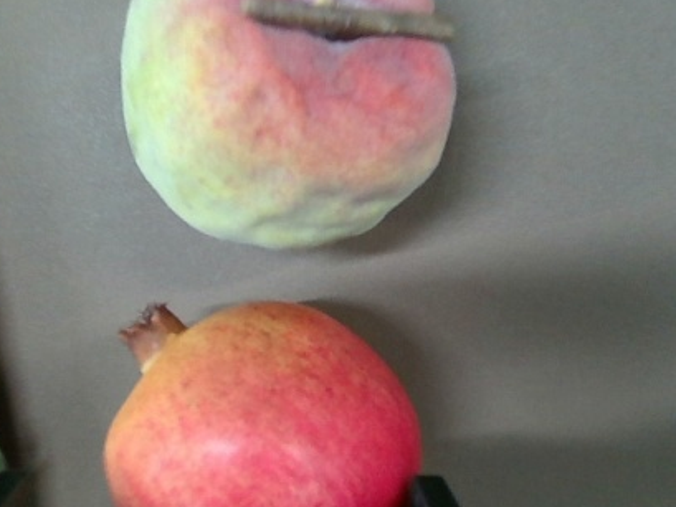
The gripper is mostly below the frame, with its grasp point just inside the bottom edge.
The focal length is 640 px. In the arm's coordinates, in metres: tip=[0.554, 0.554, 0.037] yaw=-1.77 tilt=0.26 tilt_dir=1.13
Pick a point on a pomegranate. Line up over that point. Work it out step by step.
Pomegranate: at (263, 440)
Where the gripper would land: (228, 489)
Gap right in the picture ≈ 0.017 m
Gap up in the picture ≈ 0.024 m
Picture right, in the arm's axes = (cos(yaw), sin(yaw)) = (cos(-1.77), sin(-1.77)) = (-0.198, -0.980)
Picture up, in the arm's axes = (-sin(yaw), cos(yaw)) = (0.980, -0.198)
Move = gap right * picture right + gap up * picture up = 0.017 * (-0.198, -0.980) + 0.024 * (0.980, -0.198) = (0.020, -0.021) m
Target = tip + move = (0.554, 0.554) + (0.020, -0.021) = (0.574, 0.533) m
Distance to move = sqrt(0.020^2 + (-0.021)^2) = 0.029 m
Lined up already (within 0.02 m)? 0.029 >= 0.02, so no
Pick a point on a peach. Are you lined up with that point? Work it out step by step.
Peach: at (283, 137)
Where the gripper would land: (228, 489)
Gap right in the picture ≈ 0.023 m
Gap up in the picture ≈ 0.084 m
Picture right, in the arm's axes = (cos(yaw), sin(yaw)) = (cos(-1.77), sin(-1.77)) = (-0.198, -0.980)
Picture up, in the arm's axes = (-sin(yaw), cos(yaw)) = (0.980, -0.198)
Move = gap right * picture right + gap up * picture up = 0.023 * (-0.198, -0.980) + 0.084 * (0.980, -0.198) = (0.078, -0.039) m
Target = tip + move = (0.554, 0.554) + (0.078, -0.039) = (0.632, 0.515) m
Distance to move = sqrt(0.078^2 + (-0.039)^2) = 0.087 m
Lined up (within 0.02 m)? 0.087 >= 0.02, so no
